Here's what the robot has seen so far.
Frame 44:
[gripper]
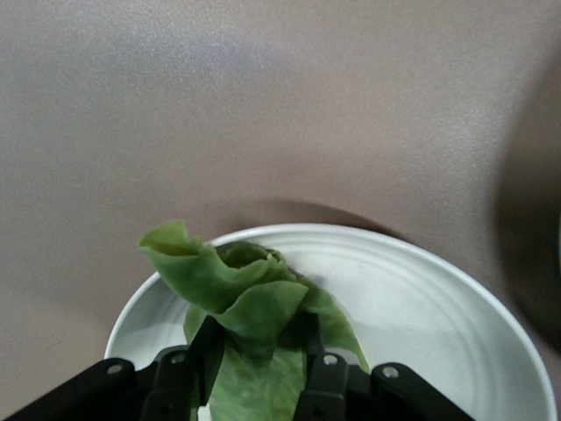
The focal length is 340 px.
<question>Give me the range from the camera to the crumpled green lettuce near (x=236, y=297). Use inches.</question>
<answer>4.8 inches</answer>
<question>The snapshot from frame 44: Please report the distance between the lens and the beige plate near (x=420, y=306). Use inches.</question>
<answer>5.7 inches</answer>
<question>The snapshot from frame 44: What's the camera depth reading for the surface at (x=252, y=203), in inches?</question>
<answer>5.9 inches</answer>
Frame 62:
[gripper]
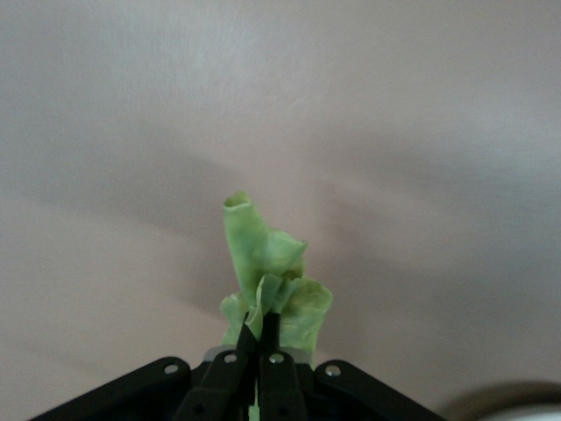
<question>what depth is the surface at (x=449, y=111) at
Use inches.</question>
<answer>8.6 inches</answer>
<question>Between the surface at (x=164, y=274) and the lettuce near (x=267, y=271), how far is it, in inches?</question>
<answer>6.1 inches</answer>
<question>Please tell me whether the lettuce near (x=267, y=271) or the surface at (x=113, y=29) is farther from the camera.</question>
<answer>the surface at (x=113, y=29)</answer>
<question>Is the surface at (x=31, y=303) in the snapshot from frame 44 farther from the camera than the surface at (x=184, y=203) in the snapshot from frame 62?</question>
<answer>no</answer>
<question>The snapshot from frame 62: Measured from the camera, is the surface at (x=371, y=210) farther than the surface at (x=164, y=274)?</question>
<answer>no</answer>
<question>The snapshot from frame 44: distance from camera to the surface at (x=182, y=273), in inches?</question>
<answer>4.3 inches</answer>
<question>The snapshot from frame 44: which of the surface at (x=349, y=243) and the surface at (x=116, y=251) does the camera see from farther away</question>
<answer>the surface at (x=116, y=251)</answer>
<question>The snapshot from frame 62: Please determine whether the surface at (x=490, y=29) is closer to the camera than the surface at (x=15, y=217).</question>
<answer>yes</answer>
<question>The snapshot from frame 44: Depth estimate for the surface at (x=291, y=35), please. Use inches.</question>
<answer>5.1 inches</answer>
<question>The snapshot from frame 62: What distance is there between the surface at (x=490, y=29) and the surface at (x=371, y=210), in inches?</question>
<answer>5.1 inches</answer>
